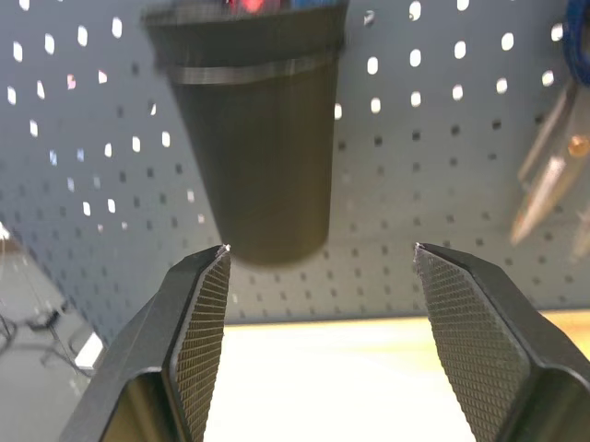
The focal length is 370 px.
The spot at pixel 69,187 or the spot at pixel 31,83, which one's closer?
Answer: The spot at pixel 31,83
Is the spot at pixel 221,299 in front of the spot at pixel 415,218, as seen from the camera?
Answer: Yes
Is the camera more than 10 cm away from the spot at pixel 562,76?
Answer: Yes
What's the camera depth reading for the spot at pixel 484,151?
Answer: 23.4 cm
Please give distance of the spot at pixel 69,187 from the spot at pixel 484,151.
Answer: 31.4 cm
